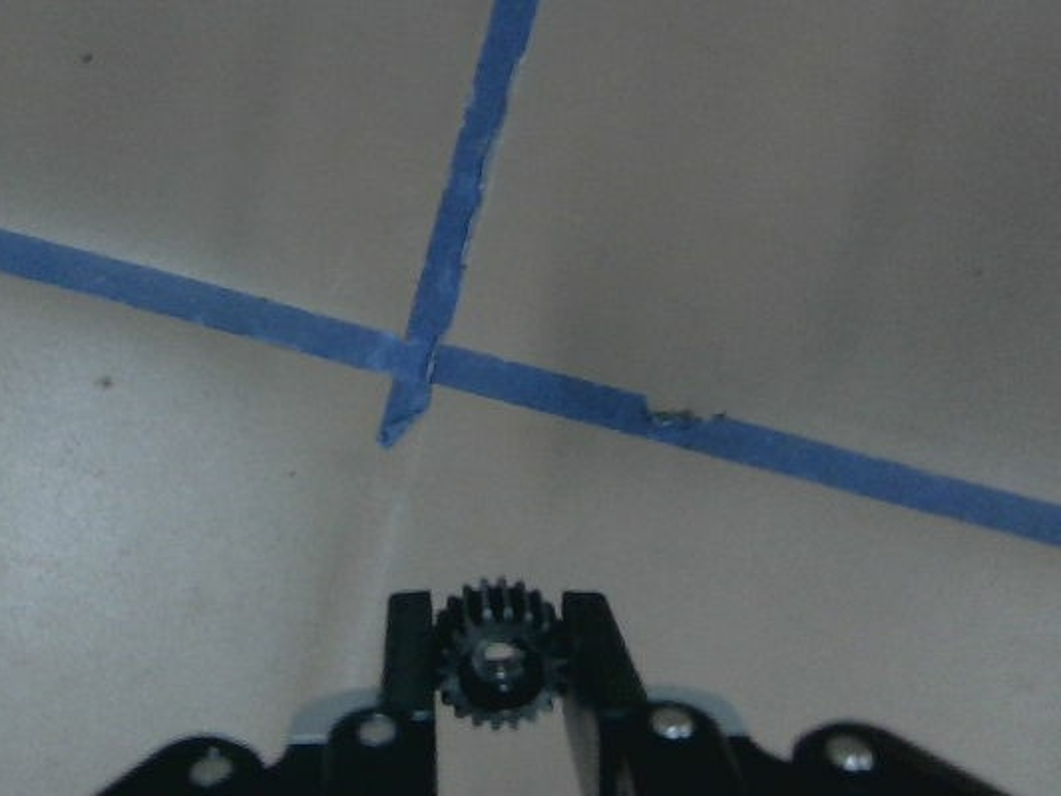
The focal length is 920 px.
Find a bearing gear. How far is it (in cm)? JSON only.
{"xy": [500, 665], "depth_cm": 15.2}
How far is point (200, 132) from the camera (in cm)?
21.2
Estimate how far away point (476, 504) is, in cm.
22.0
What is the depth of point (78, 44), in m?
0.210
